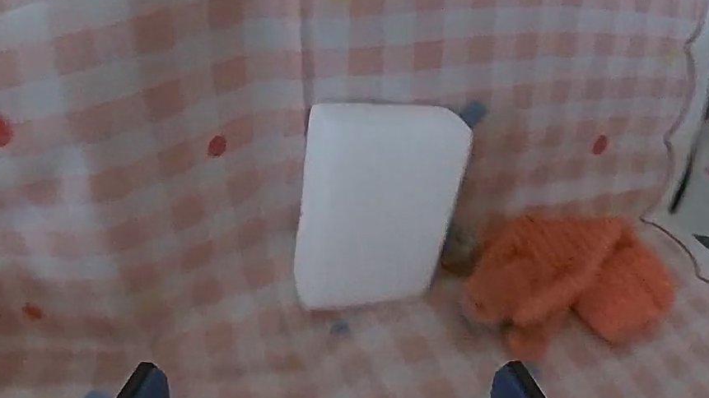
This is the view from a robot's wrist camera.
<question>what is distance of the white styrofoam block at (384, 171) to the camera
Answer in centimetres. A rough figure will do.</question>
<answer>Approximately 22 cm.</answer>
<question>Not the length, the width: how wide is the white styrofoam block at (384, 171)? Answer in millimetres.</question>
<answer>Close to 72 mm.</answer>
